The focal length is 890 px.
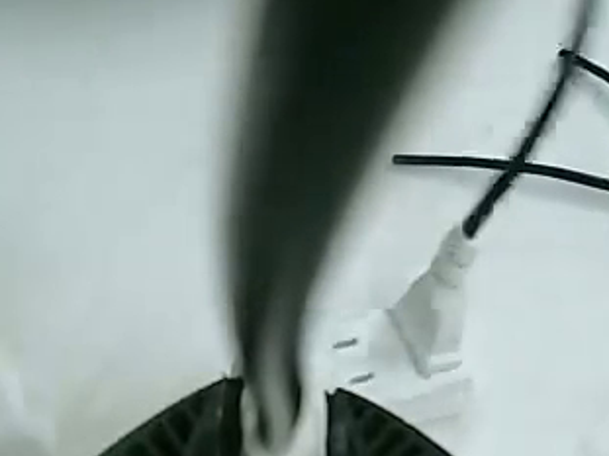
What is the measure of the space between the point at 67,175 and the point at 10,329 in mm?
68

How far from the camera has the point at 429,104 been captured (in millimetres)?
325

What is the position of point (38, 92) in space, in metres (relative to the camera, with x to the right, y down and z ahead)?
(-0.111, -0.056, 0.374)

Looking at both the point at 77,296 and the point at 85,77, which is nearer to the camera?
the point at 77,296

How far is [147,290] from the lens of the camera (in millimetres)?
295

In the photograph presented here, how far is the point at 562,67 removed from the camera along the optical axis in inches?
12.76

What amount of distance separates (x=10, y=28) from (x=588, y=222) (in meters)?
0.270

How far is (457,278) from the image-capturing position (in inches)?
10.02

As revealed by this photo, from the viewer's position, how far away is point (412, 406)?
249 mm

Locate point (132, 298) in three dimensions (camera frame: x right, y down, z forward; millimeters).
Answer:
(-57, 24, 295)

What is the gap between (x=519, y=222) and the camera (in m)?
0.285

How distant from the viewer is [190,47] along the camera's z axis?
37.1 centimetres

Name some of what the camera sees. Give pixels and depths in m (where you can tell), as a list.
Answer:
- thick black cable (326, 42)
- white connector (412, 339): 0.259 m

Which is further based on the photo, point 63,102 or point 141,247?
point 63,102

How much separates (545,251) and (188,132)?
0.465ft

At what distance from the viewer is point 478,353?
0.258 meters

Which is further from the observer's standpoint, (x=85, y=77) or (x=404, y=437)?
(x=85, y=77)

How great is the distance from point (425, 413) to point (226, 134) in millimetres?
139
